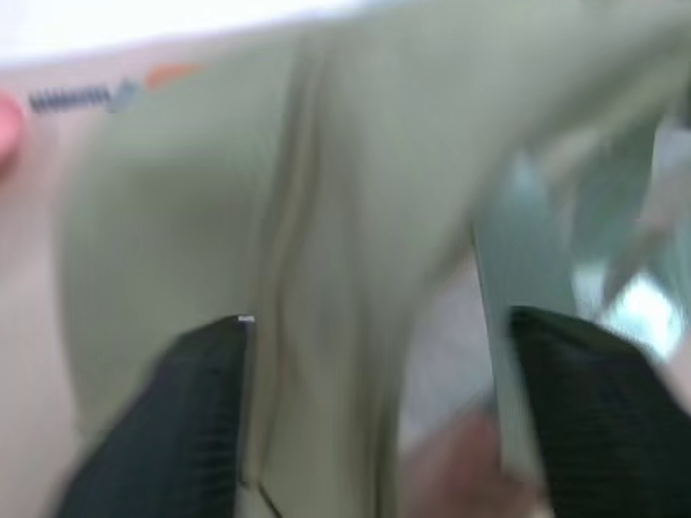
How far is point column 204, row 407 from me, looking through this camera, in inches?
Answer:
about 2.8 inches
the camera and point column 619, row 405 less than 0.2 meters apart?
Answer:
yep
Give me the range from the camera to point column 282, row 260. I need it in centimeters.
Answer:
about 11.4 centimeters
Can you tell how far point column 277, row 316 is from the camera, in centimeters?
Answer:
about 11.7 centimeters
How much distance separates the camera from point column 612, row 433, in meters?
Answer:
about 0.070 meters
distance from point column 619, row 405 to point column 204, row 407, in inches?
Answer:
about 1.8 inches
